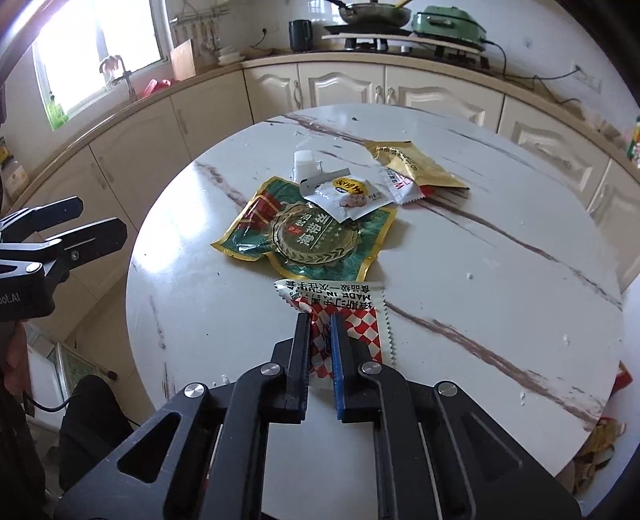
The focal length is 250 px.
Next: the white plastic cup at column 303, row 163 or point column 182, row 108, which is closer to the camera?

the white plastic cup at column 303, row 163

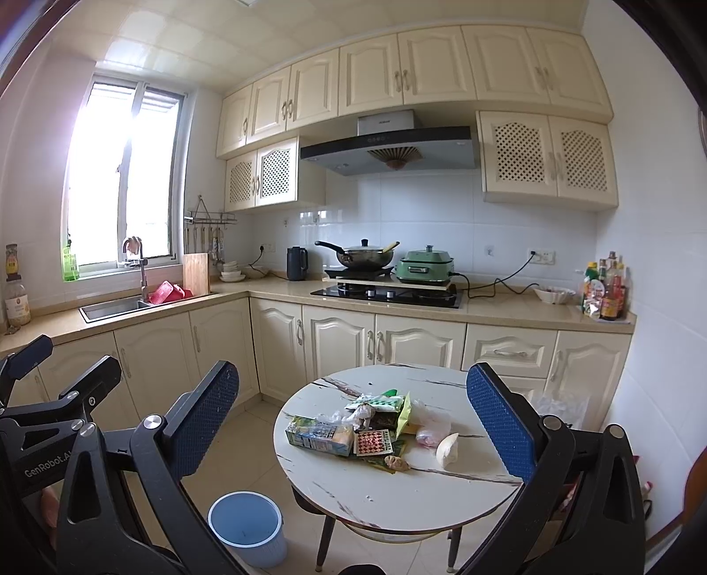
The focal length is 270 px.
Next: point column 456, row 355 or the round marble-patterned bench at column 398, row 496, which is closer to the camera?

the round marble-patterned bench at column 398, row 496

